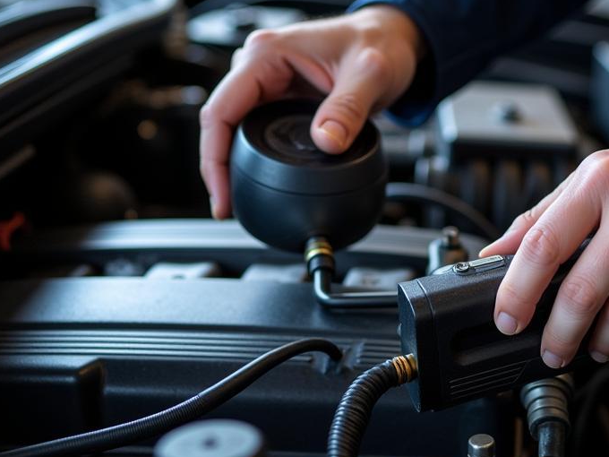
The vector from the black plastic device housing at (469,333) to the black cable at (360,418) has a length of 10cm.
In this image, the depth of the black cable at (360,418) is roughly 105cm.
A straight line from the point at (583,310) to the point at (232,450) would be 32cm long.
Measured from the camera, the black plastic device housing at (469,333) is 110cm away.
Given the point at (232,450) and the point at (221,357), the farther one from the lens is the point at (221,357).
